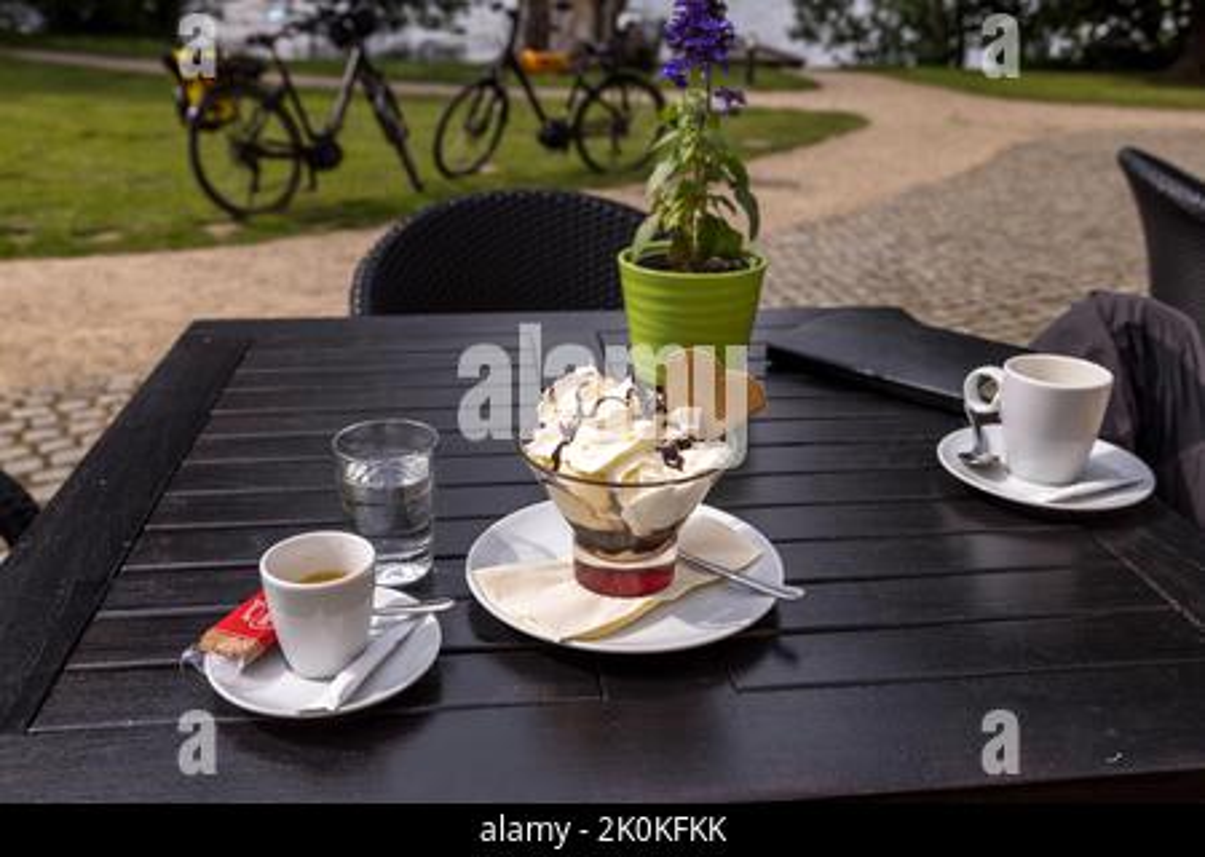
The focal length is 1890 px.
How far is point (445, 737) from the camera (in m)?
1.031
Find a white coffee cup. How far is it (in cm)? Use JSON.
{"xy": [1045, 413], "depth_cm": 127.2}
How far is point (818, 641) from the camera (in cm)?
112.1
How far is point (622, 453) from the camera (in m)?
1.080
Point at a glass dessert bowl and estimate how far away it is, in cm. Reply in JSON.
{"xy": [622, 478], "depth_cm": 107.8}
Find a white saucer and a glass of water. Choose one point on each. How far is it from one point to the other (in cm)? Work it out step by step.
White saucer: pixel (660, 622), depth ≈ 111.8 cm
Glass of water: pixel (389, 494), depth ≈ 120.0 cm
Gap in the image plane ≈ 18.4 cm
Depth gap = 120.0 − 111.8 = 8.2 cm
Total distance = √(gap in the image plane² + depth gap²) = √(18.4² + 8.2²) = 20.1 cm
